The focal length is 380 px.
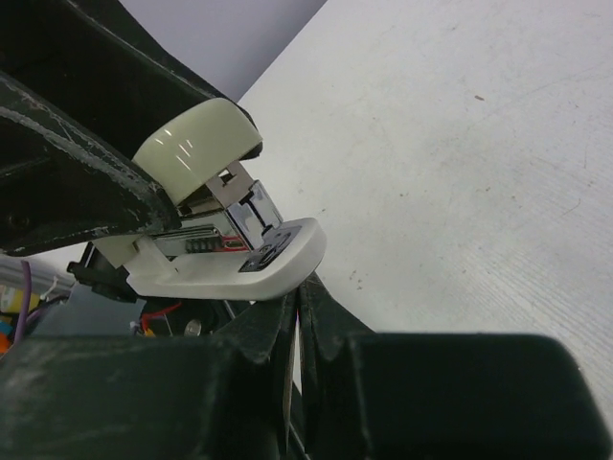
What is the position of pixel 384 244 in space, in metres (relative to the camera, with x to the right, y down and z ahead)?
(0.082, 0.017, 0.388)

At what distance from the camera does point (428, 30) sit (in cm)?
48.4

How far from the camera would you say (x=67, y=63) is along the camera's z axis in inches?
5.47

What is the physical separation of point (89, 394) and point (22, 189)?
4.42 inches

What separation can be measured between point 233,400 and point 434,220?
35.2 centimetres

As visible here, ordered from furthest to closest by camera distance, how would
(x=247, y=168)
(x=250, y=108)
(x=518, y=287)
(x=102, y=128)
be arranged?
(x=250, y=108)
(x=247, y=168)
(x=518, y=287)
(x=102, y=128)

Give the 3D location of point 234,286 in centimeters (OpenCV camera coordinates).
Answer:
(-2.0, 1.6, 10.7)

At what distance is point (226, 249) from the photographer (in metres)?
0.124

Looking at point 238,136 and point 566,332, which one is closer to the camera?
point 238,136

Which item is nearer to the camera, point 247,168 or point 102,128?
point 102,128

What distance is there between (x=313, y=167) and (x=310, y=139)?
0.169 ft

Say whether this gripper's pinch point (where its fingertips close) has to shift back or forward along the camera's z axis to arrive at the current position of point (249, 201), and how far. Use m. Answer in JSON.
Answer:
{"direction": "back", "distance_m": 0.039}

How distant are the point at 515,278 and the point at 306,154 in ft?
1.003

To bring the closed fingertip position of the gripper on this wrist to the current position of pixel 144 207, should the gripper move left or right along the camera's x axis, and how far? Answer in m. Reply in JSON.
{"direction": "left", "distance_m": 0.035}

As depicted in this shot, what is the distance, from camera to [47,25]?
0.430 feet

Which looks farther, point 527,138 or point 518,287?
point 527,138

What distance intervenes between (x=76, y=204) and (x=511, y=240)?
32.2 centimetres

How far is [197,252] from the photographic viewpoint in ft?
0.445

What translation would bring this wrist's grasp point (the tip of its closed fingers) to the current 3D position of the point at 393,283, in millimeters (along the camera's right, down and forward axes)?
(89, 34, 216)

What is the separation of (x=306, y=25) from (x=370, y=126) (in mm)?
316

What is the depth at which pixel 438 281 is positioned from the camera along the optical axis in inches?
13.39

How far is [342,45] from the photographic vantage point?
22.77 inches

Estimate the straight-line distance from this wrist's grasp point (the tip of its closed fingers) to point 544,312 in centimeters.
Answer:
23.3

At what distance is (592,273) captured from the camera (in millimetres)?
277

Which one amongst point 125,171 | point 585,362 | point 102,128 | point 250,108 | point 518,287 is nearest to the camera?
point 125,171

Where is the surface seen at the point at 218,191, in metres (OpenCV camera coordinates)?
(-0.022, -0.010, 0.099)

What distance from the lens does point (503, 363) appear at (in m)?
0.032
